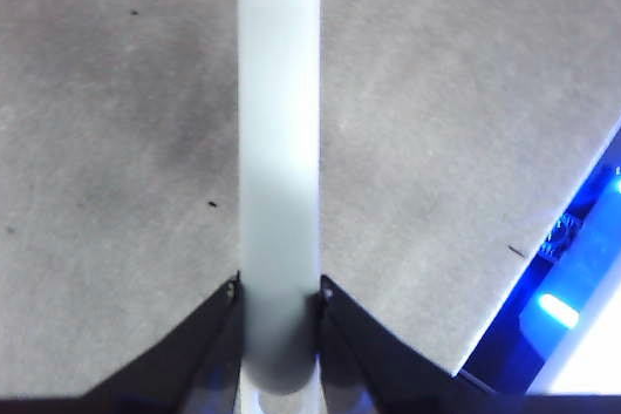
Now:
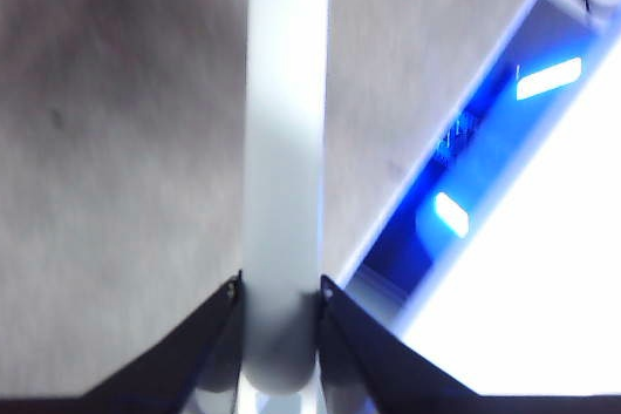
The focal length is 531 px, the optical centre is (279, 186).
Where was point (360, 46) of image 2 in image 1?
[477, 143]
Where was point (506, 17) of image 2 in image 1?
[613, 116]
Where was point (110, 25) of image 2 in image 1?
hidden
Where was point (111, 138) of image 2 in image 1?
hidden
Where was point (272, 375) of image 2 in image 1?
moved
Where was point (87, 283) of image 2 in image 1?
hidden
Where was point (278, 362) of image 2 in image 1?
moved
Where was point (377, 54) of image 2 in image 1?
[494, 150]
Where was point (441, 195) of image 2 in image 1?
[546, 296]
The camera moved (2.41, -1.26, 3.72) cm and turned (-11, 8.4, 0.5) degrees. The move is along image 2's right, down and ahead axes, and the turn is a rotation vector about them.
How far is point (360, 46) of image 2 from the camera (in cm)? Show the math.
In image 1: (477, 143)
Lens distortion: small
With the camera's turn undone = (477, 143) rotated by (11, -8.4, -0.5) degrees = (396, 40)
Shift in x = 396 - 360 = 36 px
Pixels from centre = 396 - 279 = 117 px
Depth = (focal length · move right - pixels from centre · move ahead) / shift = (531 · 2.41 - 117 · 3.72) / 36 = (1279.71 - 435.24) / 36 = 844.47 / 36 = 23.5 cm
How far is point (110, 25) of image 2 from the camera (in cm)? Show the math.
In image 1: hidden, so can't triangulate
Depth ≈ 23.8 cm
